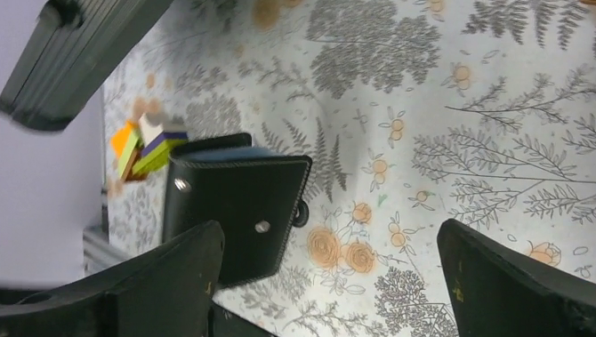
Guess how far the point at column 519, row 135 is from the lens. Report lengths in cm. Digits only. 23.8
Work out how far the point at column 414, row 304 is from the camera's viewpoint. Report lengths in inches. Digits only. 11.7
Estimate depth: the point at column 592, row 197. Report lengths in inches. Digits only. 8.4
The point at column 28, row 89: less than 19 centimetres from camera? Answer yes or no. No
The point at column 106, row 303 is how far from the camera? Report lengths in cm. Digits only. 7.7
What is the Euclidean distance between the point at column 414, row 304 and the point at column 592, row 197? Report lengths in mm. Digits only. 149
